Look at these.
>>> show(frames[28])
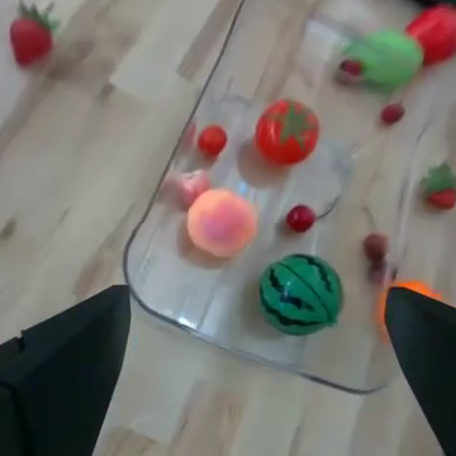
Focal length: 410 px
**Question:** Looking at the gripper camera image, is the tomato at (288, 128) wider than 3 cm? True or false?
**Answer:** true

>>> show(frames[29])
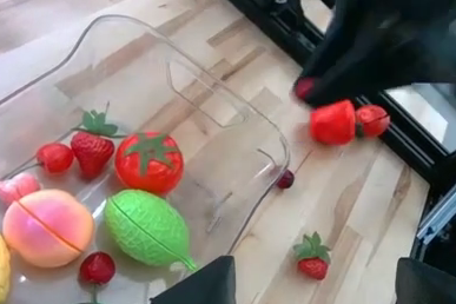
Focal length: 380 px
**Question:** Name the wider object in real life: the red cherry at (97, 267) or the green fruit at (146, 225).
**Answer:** the green fruit

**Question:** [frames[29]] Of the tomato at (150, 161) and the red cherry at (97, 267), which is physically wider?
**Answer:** the tomato

